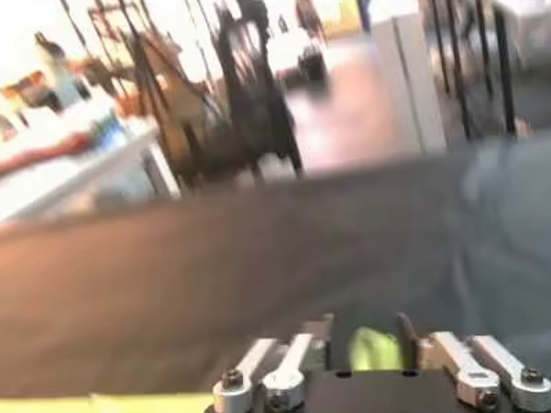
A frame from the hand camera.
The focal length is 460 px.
nearer item, the spot at pixel (14, 123) vs the spot at pixel (235, 133):
the spot at pixel (235, 133)
the spot at pixel (507, 339) range from camera:
23.7 centimeters
larger camera distance the spot at pixel (282, 118) or the spot at pixel (33, 304):
the spot at pixel (282, 118)
true distance the spot at pixel (507, 339) to the spot at pixel (14, 123):
336.5 centimeters
